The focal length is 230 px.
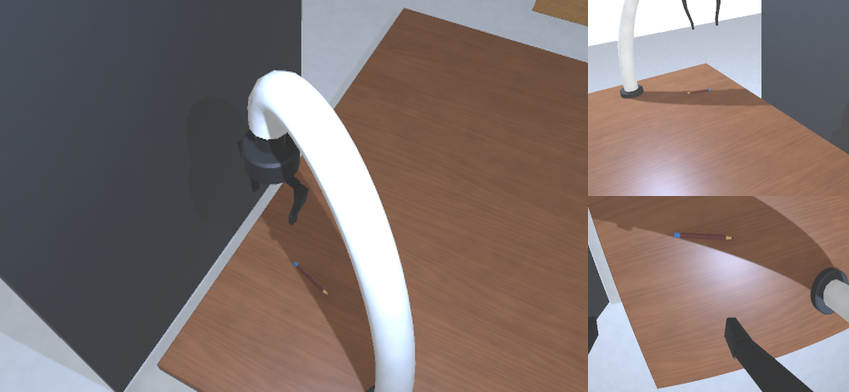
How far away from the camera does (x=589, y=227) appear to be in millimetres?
981

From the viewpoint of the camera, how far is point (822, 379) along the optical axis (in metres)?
1.648

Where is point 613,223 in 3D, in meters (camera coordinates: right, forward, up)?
(-0.161, 0.315, 0.112)

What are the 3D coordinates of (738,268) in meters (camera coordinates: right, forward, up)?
(0.035, 0.379, 0.043)

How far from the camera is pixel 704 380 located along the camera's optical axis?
1.420 meters

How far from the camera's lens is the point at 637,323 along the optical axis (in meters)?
0.378

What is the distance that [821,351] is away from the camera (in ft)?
5.031

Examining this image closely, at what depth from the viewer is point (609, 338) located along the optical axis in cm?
120.4

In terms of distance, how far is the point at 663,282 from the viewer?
36.2 cm

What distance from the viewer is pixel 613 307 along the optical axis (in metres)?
1.146

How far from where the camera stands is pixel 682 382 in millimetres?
439
